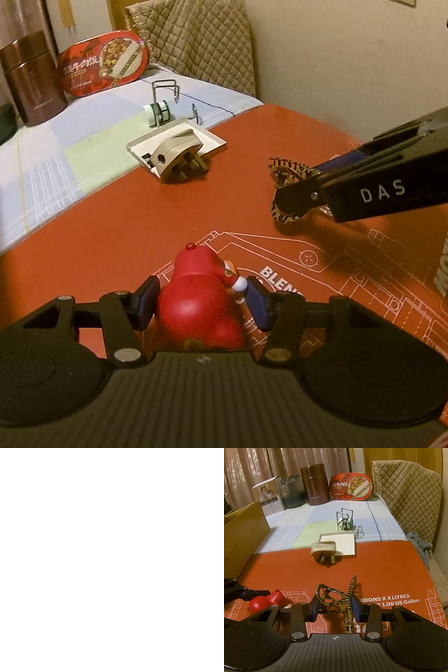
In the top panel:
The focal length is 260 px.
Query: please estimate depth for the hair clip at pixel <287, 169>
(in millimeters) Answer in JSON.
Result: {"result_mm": 175}
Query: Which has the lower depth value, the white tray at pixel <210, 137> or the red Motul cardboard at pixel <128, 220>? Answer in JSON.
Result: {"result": "red Motul cardboard"}
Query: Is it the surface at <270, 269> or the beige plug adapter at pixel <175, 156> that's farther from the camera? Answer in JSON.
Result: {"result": "beige plug adapter at pixel <175, 156>"}
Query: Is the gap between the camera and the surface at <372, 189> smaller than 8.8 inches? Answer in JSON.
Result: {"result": true}
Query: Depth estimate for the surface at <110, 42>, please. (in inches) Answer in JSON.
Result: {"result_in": 16.2}
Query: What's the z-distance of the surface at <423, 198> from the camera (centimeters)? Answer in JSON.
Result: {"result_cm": 7.4}
